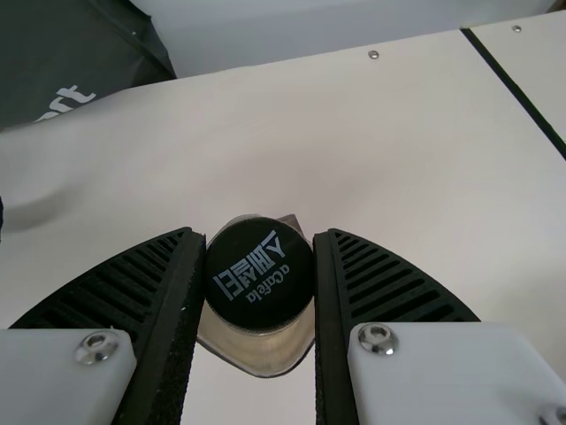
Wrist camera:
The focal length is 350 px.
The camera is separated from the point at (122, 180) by 334 millimetres.
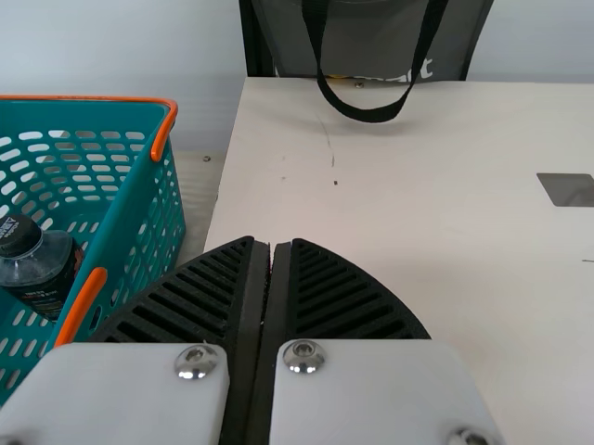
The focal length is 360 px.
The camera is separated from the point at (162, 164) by 394 millimetres.
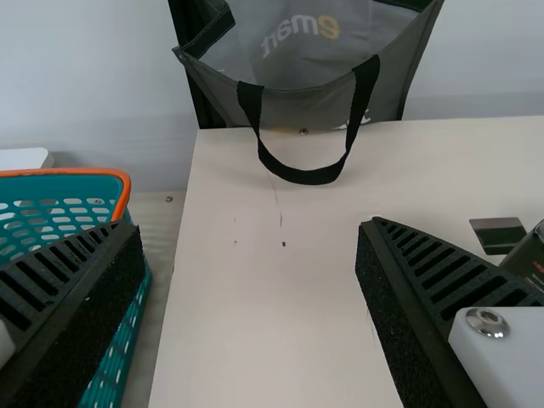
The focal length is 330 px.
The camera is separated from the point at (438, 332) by 71 millimetres.
